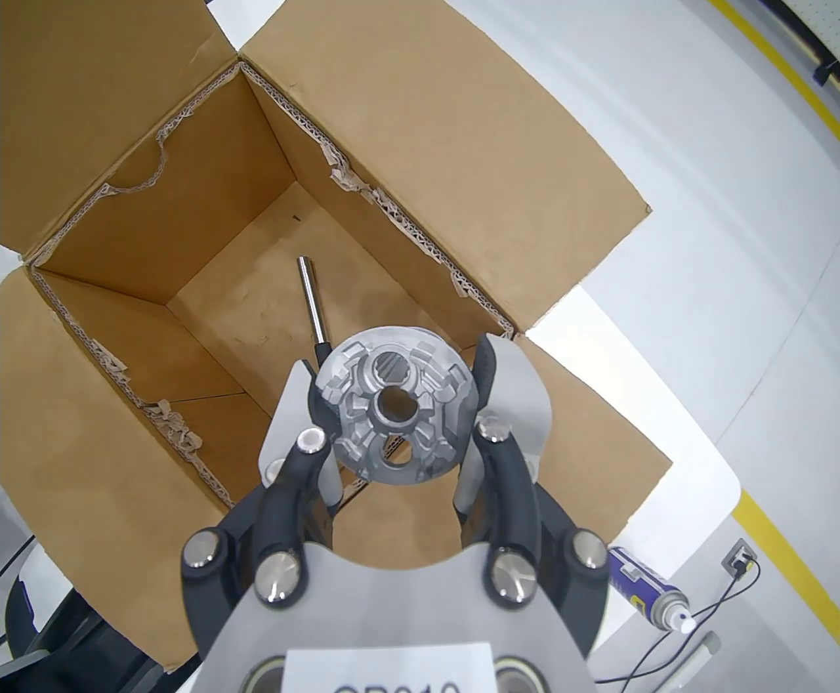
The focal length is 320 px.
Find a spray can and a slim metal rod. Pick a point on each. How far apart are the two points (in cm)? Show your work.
Spray can: pixel (647, 590), depth ~ 30.6 cm
Slim metal rod: pixel (310, 299), depth ~ 35.5 cm
Difference across the image ~ 46.3 cm
Depth difference = 35.5 - 30.6 = 4.9 cm
Straight-line distance = sqrt(difference across the image**2 + depth difference**2) = sqrt(46.3**2 + 4.9**2) = 46.6 cm
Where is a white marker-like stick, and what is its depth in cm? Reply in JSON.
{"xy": [698, 660], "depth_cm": 90.8}
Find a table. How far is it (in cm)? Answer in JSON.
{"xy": [678, 411], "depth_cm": 38.3}
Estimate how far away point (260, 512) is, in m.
0.070
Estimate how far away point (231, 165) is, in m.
0.293
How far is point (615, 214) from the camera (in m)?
0.210
